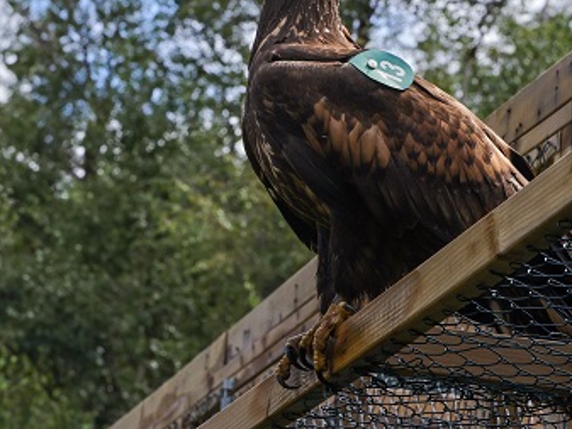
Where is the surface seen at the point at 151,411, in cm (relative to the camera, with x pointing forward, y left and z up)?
(556, 37, -55)

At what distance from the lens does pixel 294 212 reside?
4.46 metres

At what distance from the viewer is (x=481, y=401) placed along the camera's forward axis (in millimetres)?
3458

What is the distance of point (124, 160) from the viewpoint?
25023 millimetres

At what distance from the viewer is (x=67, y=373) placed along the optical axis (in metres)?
21.8

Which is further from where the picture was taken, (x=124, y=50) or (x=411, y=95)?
(x=124, y=50)

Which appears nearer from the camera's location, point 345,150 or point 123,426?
point 345,150

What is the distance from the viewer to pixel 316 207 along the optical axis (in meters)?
4.05

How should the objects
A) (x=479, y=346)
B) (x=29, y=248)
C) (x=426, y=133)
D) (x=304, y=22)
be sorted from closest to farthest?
(x=479, y=346)
(x=426, y=133)
(x=304, y=22)
(x=29, y=248)

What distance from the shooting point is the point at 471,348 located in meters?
2.99

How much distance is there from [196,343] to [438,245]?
16.8m

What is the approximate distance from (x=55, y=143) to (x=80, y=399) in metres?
6.31

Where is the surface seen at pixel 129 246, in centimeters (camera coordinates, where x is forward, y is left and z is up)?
(2314, 182, -38)

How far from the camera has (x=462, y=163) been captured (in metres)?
3.71

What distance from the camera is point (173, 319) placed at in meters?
21.8

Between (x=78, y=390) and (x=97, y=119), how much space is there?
6.18 metres

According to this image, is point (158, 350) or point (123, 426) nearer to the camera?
point (123, 426)

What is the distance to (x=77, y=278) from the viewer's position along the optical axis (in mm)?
22134

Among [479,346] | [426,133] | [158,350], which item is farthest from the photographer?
[158,350]

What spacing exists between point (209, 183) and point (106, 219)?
1915 millimetres

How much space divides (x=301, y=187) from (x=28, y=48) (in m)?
24.1

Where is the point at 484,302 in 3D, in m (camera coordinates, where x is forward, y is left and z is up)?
(3.11, -0.31, -0.14)

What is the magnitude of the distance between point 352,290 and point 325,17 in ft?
3.12
